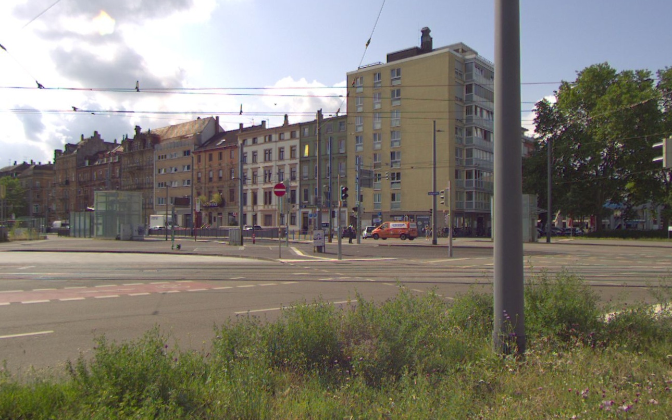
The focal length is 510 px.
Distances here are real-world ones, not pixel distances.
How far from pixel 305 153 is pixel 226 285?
6888cm

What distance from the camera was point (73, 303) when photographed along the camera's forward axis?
29.1 ft

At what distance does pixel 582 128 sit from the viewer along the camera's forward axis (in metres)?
66.4

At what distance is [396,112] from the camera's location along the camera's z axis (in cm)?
7087

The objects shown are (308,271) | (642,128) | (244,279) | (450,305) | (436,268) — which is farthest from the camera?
(642,128)

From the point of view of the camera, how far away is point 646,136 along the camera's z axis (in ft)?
192

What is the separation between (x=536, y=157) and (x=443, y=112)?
487 inches

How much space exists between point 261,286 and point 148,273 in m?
4.14

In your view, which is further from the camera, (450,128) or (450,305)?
(450,128)

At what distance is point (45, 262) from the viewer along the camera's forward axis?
17.3 meters

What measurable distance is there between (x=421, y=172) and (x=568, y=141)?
2080 cm

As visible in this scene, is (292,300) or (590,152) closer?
(292,300)

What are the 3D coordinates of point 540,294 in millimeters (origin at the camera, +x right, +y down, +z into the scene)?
(2568, 1032, 6804)

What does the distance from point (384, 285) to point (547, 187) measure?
5538 centimetres

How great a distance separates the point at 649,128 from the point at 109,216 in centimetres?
5701

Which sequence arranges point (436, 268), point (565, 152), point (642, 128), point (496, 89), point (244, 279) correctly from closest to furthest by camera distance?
point (496, 89) < point (244, 279) < point (436, 268) < point (642, 128) < point (565, 152)

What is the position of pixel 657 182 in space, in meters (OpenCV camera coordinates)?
(41.23, -3.34, 71.10)

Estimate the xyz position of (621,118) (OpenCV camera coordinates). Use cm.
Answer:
(2999, -929, 5790)

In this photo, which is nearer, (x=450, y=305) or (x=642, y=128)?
(x=450, y=305)

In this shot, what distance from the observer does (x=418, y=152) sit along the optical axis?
68253mm

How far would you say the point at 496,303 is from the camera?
5373mm

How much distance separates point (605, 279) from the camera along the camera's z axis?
47.2ft

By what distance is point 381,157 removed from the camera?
71563 mm
